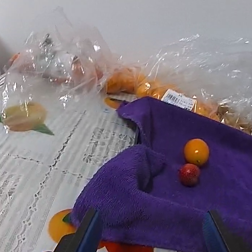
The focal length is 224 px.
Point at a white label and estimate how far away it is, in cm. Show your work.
Position in the image: (180, 98)
Edges: (163, 94), (195, 105)
Apparent size = sqrt((195 - 163)**2 + (105 - 94)**2) = 34 px
Real size ~ 6.1 cm
Depth = focal length * real size / apparent size = 224 * 6.1 / 34 = 40.2 cm
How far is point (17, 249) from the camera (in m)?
0.124
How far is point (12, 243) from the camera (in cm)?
12.6
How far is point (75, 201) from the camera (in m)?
0.179
